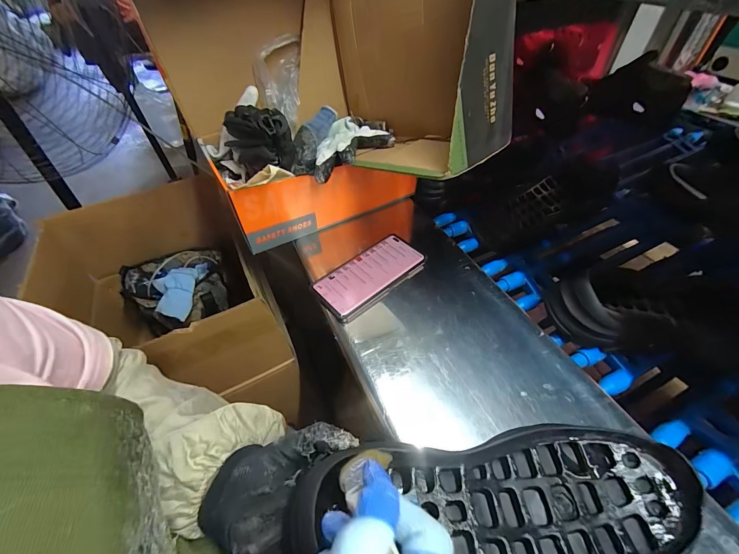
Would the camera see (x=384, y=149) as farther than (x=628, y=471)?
Yes

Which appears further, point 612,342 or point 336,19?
point 336,19

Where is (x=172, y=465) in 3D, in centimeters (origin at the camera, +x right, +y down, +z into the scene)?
(-16.1, 15.4, 26.2)

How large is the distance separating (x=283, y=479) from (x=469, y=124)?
387 mm

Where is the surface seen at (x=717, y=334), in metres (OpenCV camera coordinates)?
(0.457, 0.075, 0.422)

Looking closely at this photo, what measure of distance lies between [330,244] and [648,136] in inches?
36.47

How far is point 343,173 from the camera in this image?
491 mm

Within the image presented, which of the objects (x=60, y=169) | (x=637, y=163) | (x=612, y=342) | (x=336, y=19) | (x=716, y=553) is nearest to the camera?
(x=716, y=553)

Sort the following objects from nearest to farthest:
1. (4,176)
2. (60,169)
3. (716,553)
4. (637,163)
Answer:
(716,553) < (637,163) < (4,176) < (60,169)

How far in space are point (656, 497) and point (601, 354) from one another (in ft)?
0.581

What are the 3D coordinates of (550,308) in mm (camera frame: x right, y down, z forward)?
(245, 43, 436)

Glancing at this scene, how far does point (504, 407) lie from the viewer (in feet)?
1.122

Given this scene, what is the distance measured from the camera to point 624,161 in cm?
78.0

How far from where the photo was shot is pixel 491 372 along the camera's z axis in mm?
368

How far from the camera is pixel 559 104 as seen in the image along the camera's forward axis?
0.835m

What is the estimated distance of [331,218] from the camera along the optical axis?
1.803ft

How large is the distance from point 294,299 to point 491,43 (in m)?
0.842

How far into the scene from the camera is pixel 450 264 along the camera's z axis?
493 mm

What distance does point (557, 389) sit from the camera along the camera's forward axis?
0.352m

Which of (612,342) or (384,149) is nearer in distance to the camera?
(612,342)

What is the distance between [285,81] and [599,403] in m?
0.643

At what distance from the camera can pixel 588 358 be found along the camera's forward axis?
0.405m

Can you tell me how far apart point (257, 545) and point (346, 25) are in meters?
0.804
